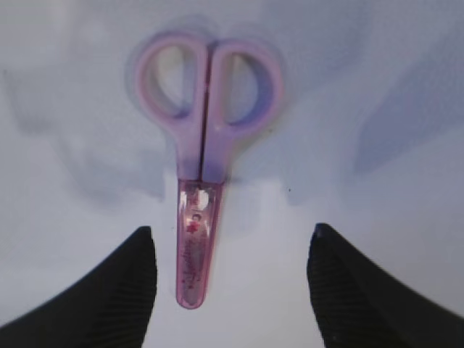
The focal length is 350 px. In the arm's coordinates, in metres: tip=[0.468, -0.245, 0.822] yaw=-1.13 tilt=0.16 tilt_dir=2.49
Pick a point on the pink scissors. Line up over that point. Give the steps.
Pink scissors: pixel (202, 155)
Where the gripper would land: (239, 185)
Offset right in the image ≈ -0.014 m
Offset up in the image ≈ 0.014 m
Image right, in the arm's axes = (cos(yaw), sin(yaw)) = (cos(-1.13), sin(-1.13)) = (0.427, -0.904)
Image up, in the arm's axes = (-sin(yaw), cos(yaw)) = (0.904, 0.427)
Move = offset right × image right + offset up × image up = -0.014 × (0.427, -0.904) + 0.014 × (0.904, 0.427) = (0.007, 0.019) m
New position = tip + move = (0.468, -0.245) + (0.007, 0.019) = (0.475, -0.226) m
Length of the move = √(0.007² + 0.019²) = 0.02025 m
Lined up already (within 0.02 m)? 0.02025 ≥ 0.02, so no
